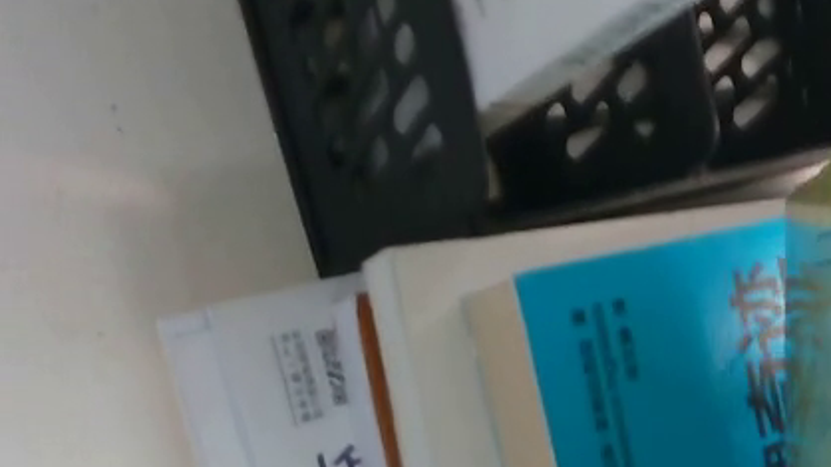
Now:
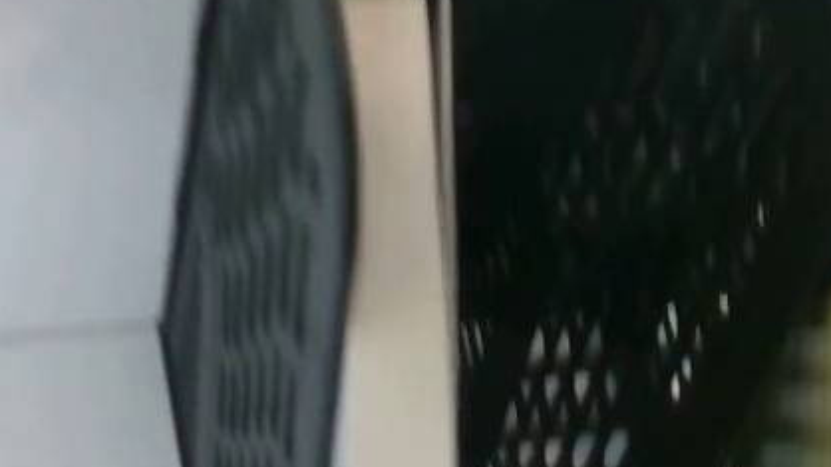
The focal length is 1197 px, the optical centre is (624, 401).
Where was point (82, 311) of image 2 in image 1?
out of view
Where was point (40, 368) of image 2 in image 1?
out of view
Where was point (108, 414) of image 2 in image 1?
out of view
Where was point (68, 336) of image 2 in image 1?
out of view
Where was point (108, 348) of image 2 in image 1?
out of view
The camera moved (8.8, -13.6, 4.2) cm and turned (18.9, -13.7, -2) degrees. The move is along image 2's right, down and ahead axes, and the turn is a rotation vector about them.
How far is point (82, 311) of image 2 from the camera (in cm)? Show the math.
In image 1: out of view, so can't triangulate
Depth ~ 41.2 cm
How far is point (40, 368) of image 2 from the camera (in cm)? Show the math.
In image 1: out of view, so can't triangulate
Depth ~ 41.2 cm
